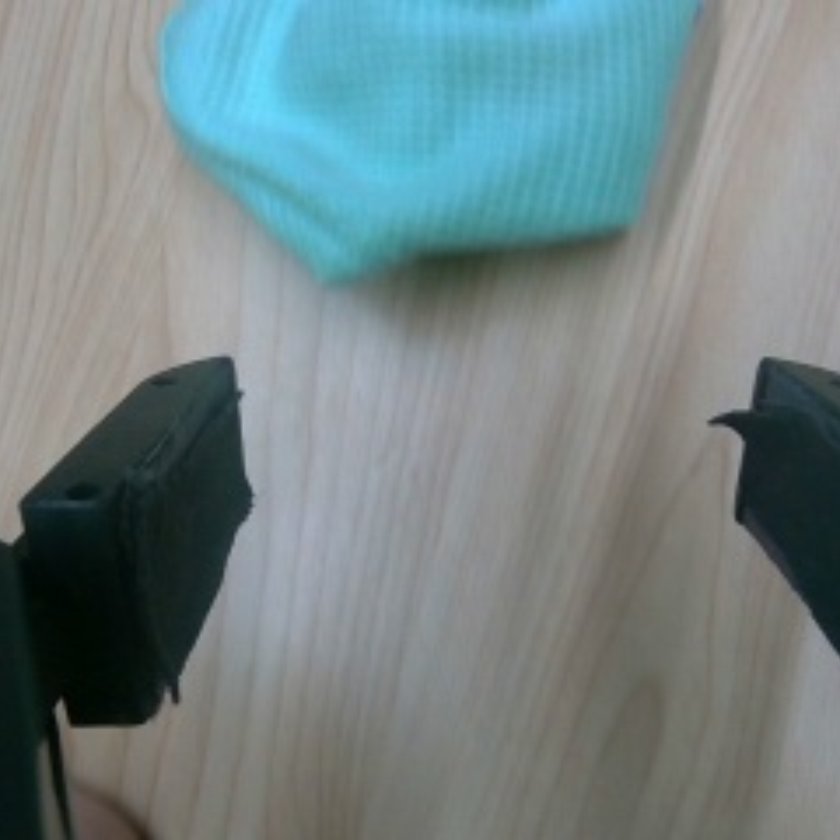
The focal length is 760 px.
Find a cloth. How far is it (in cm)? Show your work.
Pixel: (414, 127)
Endpoints: (183, 141), (659, 141)
Apparent size = 659 - 183 = 476 px
Real size ≈ 10.6 cm
Distance = focal length · real size / apparent size = 760 · 10.6 / 476 = 16.9 cm
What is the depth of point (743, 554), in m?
0.141
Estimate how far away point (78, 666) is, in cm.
7.4
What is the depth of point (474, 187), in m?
0.150
